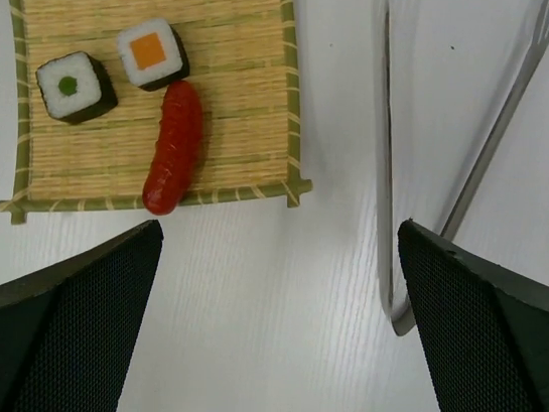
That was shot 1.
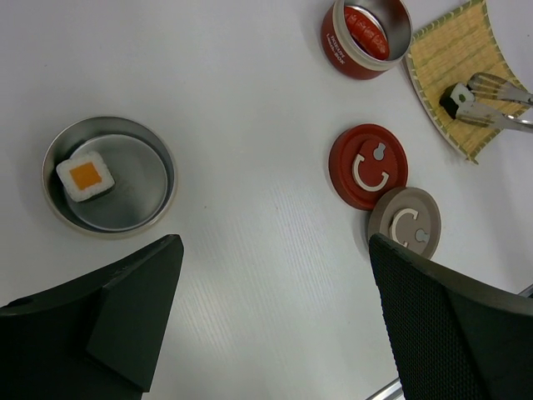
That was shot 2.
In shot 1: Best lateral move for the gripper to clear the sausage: right.
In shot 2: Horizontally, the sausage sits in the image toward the right.
